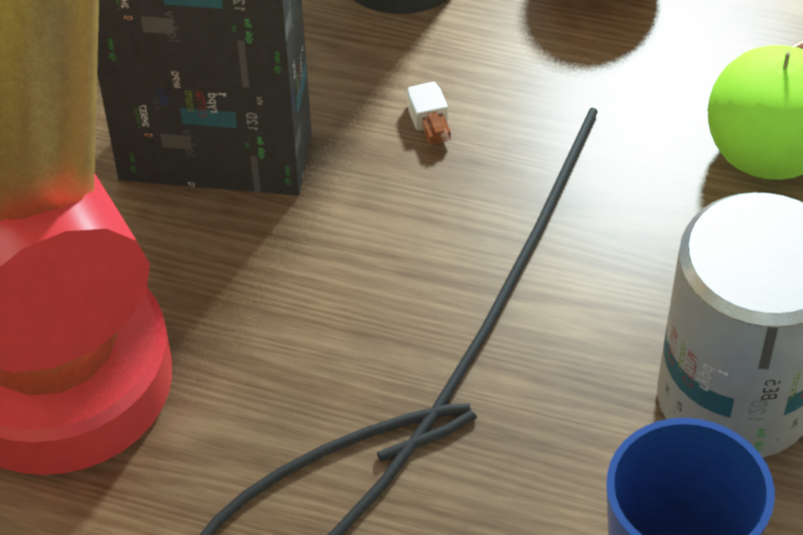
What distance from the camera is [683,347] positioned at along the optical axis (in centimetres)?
82.1

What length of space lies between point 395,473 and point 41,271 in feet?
0.641

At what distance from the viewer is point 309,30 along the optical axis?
1044 millimetres

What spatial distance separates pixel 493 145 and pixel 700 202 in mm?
114

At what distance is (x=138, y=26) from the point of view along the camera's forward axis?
2.900 ft

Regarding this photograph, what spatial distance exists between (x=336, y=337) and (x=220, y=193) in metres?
0.113

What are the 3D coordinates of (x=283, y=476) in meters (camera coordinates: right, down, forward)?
(-0.054, 0.096, 0.856)

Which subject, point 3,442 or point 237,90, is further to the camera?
point 237,90

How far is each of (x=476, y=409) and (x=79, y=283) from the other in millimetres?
207

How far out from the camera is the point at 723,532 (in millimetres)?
776

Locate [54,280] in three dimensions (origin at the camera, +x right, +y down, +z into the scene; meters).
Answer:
(-0.143, 0.005, 0.770)

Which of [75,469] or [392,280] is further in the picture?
[392,280]

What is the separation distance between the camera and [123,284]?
795mm

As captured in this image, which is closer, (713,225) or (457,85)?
(713,225)

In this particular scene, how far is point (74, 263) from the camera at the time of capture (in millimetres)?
769

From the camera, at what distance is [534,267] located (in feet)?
3.067

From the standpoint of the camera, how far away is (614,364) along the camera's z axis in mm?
897
